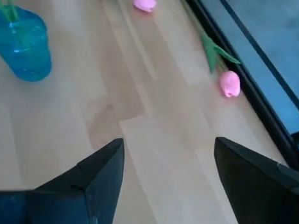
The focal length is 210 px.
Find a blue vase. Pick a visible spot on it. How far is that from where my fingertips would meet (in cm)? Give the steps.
Where the fingertips would meet: at (167, 150), depth ~ 10.9 cm
Blue vase: at (18, 44), depth ~ 25.0 cm
Forward = object depth - fingertip depth = 25.0 - 10.9 = 14.1 cm
Right of the fingertips ~ -16.6 cm
Down from the fingertips ~ -10.4 cm
Straight-line distance = sqrt(forward**2 + right**2 + down**2) = sqrt(14.1**2 + (-16.6)**2 + (-10.4)**2) = 24.1 cm
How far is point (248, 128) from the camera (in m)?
0.358
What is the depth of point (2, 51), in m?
0.254
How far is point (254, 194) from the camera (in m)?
0.072
